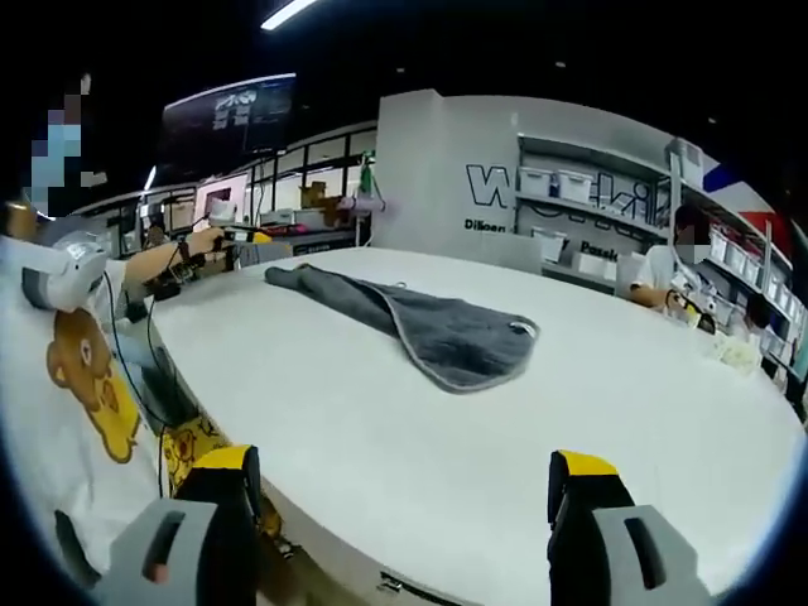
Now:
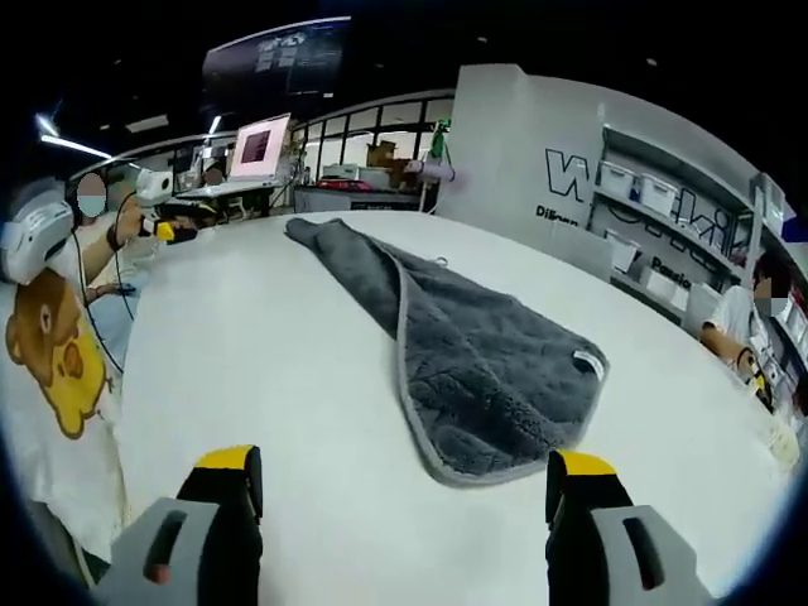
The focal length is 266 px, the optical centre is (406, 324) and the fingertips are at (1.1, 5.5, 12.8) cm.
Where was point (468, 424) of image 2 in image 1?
[457, 363]
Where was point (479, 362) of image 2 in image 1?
[453, 332]
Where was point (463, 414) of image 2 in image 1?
[453, 359]
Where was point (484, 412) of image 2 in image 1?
[463, 355]
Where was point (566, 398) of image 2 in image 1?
[511, 347]
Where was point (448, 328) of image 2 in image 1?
[427, 322]
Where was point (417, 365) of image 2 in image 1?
[417, 343]
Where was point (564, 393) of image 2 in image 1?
[509, 345]
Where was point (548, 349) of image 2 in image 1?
[491, 325]
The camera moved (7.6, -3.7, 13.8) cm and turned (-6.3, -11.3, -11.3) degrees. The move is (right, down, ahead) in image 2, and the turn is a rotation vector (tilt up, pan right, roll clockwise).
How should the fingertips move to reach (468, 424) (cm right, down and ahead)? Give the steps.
In image 1: (457, 363)
Lens distortion: small
Corrected for the turn = (457, 363) rotated by (6.3, 11.3, 11.3) degrees = (507, 350)
Parallax in y = 350 - 424 = -74 px
Pixels from centre = 350 - 324 = 26 px
Depth = (focal length * move down - pixels from centre * move ahead) / parallax = (266 * (-3.7) - 26 * 13.8) / (-74) = (-984.2 - 358.8) / (-74) = -1343 / (-74) = 18.1 cm
Right of the camera: about 4.6 cm
Down from the camera: about 7.3 cm
From the fingertips = (right, down, depth) - fingertips = (4.6, 7.3, 18.1) - (1.1, 5.5, 12.8) = (3.5, 1.8, 5.3) cm
Between the fingers? no
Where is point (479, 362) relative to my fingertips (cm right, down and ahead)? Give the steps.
In image 1: (453, 332)
Lens distortion: small
Corrected for the turn = (453, 332) rotated by (6.3, 11.3, 11.3) degrees = (510, 317)
Parallax in y = 317 - 362 = -45 px
Pixels from centre = 317 - 324 = -7 px
Depth = (focal length * move down - pixels from centre * move ahead) / parallax = (266 * (-3.7) - (-7) * 13.8) / (-45) = (-984.2 - (-96.6)) / (-45) = -887.6 / (-45) = 19.7 cm
Right of the camera: about 5.6 cm
Down from the camera: about 2.9 cm
From the fingertips = (right, down, depth) - fingertips = (5.6, 2.9, 19.7) - (1.1, 5.5, 12.8) = (4.5, -2.6, 6.9) cm
Between the fingers? no
